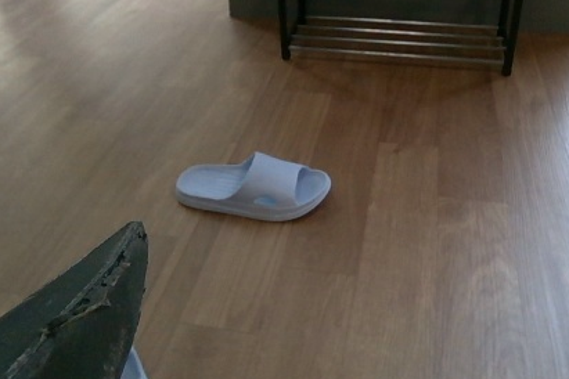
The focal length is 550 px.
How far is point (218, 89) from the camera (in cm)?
114.8
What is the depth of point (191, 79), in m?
1.182
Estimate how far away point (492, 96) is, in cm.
113.8
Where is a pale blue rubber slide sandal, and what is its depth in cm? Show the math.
Position in the image: (265, 187)
Opposite edges: (184, 172), (323, 197)
Span in the image = √((323 − 184)² + (197 − 172)²) = 141 px
True span ≈ 23.3 cm
Distance from the camera = focal length × true span / span in the image = 550 × 23.3 / 141 = 90.9 cm
